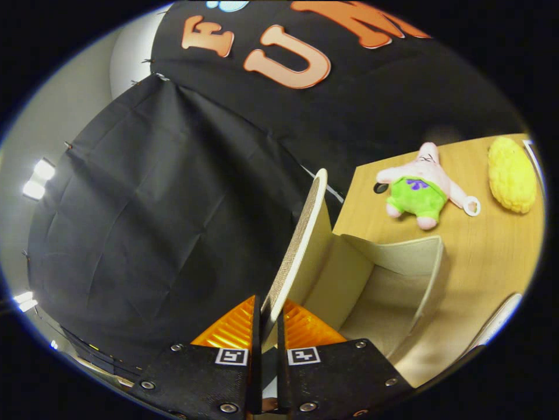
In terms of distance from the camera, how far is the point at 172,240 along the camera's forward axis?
734mm

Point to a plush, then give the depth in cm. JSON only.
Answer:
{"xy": [418, 186], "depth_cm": 32.9}

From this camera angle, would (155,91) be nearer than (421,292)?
No

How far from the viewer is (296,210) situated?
975 mm

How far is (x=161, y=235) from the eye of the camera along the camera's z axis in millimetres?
716

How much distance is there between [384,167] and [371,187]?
0.103 meters

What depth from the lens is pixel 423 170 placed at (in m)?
0.334

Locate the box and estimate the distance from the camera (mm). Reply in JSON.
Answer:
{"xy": [391, 280], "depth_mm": 345}

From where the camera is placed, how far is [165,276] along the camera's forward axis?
70.3cm

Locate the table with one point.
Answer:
(479,256)

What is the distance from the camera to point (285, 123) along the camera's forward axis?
82.9 cm

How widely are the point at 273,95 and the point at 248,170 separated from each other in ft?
1.373

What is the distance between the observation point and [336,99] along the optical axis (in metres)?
0.586

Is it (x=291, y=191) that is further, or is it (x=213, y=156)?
(x=291, y=191)

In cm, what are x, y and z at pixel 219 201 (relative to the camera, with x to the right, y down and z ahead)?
(-26.4, -4.4, 81.1)

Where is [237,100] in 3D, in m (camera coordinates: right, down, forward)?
(-0.190, -0.607, 0.764)

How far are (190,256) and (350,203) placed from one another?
0.714 metres

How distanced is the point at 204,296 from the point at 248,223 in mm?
458

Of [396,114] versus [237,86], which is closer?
[396,114]

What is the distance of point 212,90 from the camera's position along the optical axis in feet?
2.382

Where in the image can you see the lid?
(299, 251)
